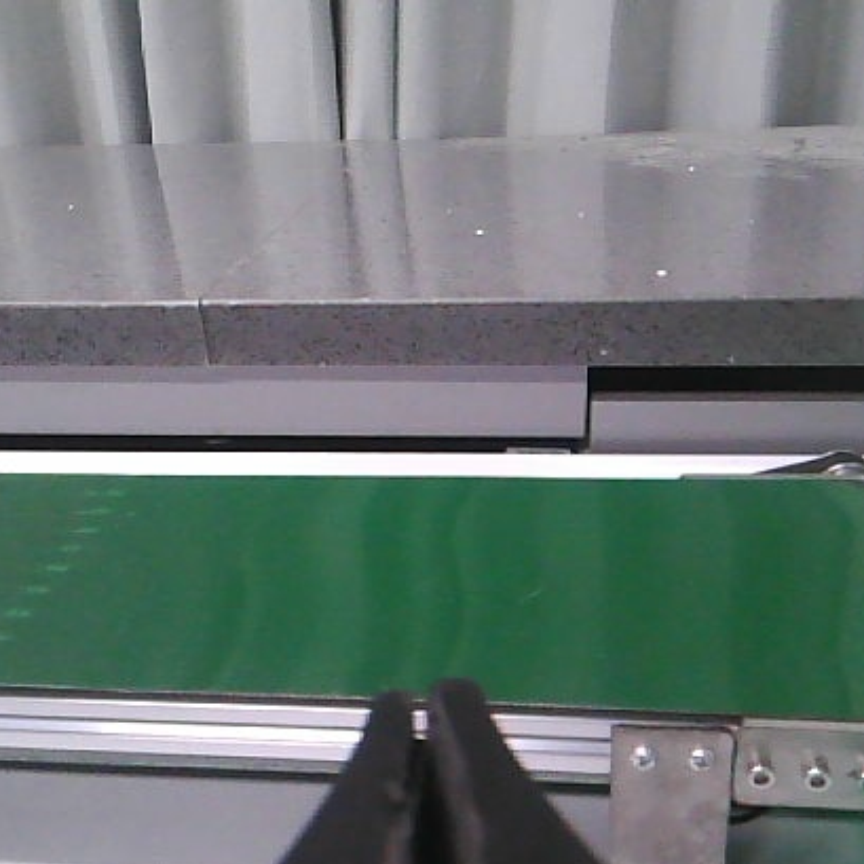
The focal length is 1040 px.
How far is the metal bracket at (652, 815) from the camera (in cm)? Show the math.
Real size: about 3.4 cm
Edge pixels: (608, 813), (728, 821)
Size in the image = sqrt((728 - 608)^2 + (821 - 813)^2) = 120 px
Depth = focal length * real size / size in the image = 1040 * 3.4 / 120 = 29.5 cm
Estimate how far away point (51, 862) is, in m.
0.348
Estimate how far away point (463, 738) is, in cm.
9.9
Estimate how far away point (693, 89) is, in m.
1.141
